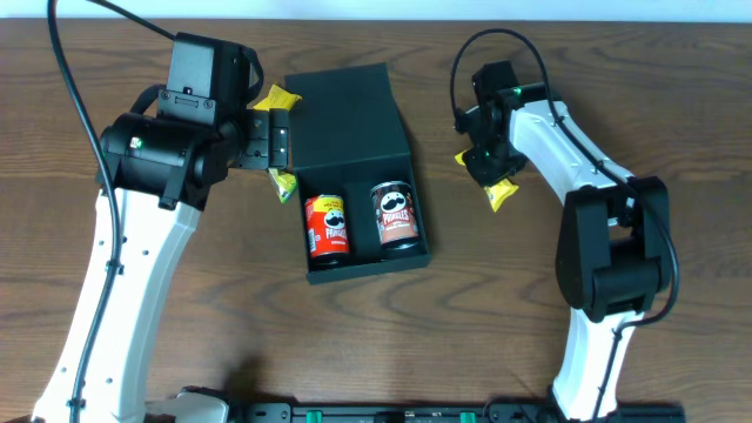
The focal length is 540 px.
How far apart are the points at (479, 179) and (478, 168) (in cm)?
1.8
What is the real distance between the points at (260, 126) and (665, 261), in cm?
43.5
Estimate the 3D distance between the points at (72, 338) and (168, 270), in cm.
8.0
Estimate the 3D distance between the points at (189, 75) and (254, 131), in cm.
13.9
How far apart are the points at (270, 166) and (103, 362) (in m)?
0.29
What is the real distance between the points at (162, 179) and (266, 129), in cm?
19.8
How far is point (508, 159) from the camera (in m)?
0.79
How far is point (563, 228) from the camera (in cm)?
54.0
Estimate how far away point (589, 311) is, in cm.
54.6
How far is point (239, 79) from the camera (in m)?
0.48
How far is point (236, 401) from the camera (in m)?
0.70
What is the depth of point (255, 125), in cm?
58.0
